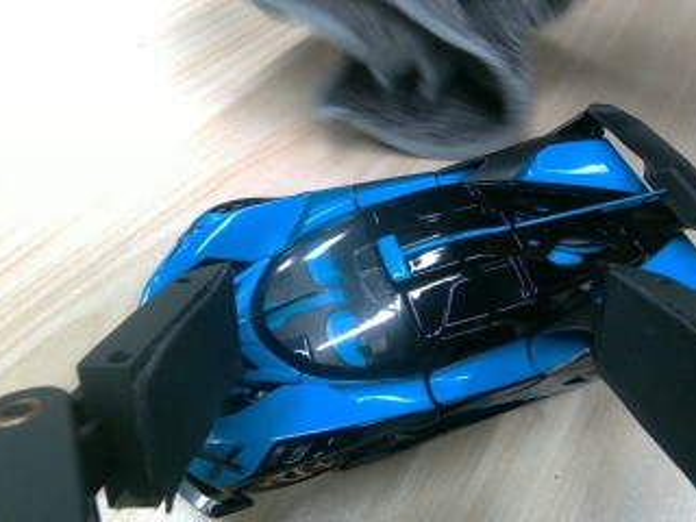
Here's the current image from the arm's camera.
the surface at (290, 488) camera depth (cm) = 11.0
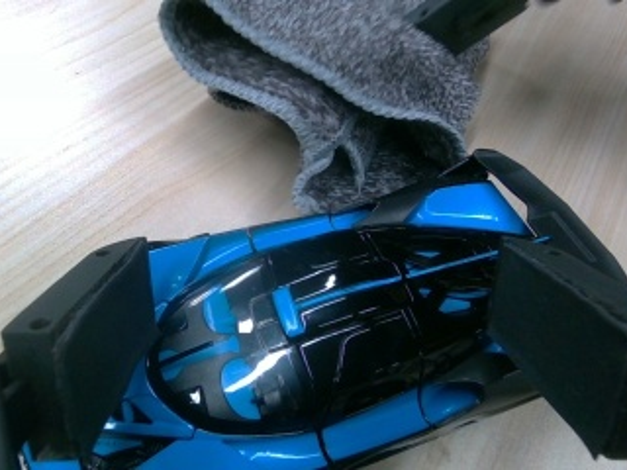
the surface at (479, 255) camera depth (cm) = 10.2
